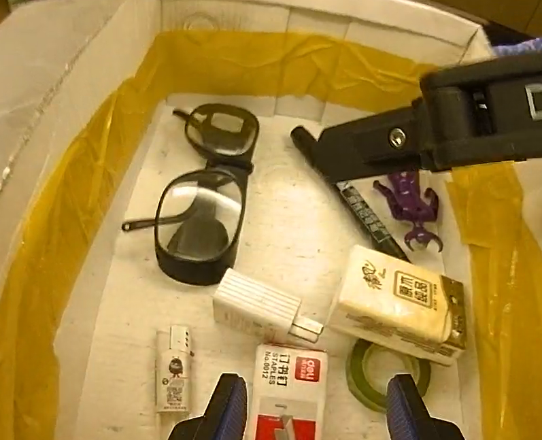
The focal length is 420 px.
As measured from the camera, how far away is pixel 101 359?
0.207 metres

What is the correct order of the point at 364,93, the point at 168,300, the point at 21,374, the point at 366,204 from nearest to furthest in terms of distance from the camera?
the point at 21,374 < the point at 168,300 < the point at 366,204 < the point at 364,93

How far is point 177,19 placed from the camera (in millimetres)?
265

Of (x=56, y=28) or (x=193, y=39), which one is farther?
(x=56, y=28)

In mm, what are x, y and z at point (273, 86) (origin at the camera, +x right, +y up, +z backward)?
(1, 101, -308)

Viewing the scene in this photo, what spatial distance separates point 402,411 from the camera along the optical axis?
0.303 ft

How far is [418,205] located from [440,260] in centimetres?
4.0

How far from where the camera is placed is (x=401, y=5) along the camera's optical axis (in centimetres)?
24.3

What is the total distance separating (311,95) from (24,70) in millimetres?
297

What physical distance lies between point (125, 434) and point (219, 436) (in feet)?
0.423

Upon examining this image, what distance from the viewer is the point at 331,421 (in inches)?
7.83

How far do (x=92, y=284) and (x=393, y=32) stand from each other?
247 mm

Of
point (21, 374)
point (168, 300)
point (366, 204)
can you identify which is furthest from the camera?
point (366, 204)

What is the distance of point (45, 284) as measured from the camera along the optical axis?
16.1 centimetres

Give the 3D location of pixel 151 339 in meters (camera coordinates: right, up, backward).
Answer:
(-0.067, -0.063, -0.218)

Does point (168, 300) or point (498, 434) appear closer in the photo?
point (498, 434)

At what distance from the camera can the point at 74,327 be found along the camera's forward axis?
194mm

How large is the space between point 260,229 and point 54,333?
0.141 metres

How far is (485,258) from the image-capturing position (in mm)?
220

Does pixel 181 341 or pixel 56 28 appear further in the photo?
pixel 56 28

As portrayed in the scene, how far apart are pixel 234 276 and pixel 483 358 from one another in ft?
0.474

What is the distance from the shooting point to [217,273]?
23.8cm

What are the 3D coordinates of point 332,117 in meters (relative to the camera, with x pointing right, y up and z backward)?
(0.047, 0.082, -0.326)
